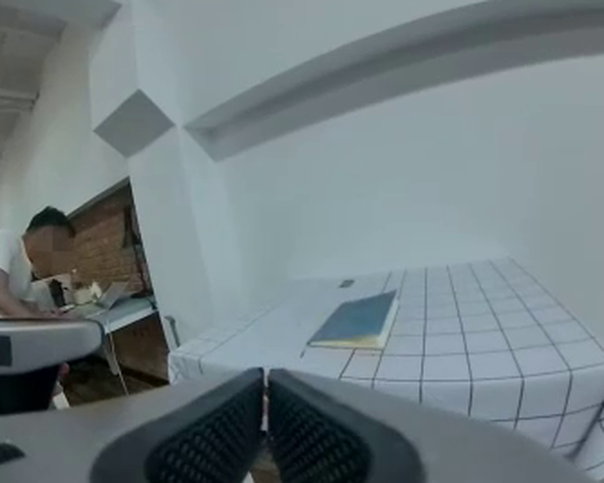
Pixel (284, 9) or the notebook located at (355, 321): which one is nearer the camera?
the notebook located at (355, 321)
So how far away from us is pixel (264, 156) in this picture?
approx. 102.5cm
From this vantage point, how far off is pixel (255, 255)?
approx. 112.4cm
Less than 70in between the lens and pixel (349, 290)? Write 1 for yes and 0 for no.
1
